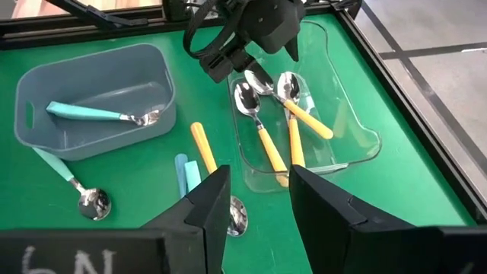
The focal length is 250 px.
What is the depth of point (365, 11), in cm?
201.9
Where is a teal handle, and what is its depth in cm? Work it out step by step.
Pixel: (70, 111)
Opposite edges: (47, 107), (114, 119)
Size in pixels = sqrt((114 - 47)^2 + (119 - 107)^2) = 68 px
Physical size: about 10.1 cm
Distance = focal length * physical size / size in pixels = 250 * 10.1 / 68 = 37.1 cm
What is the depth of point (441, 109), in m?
1.531
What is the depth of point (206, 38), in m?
0.530
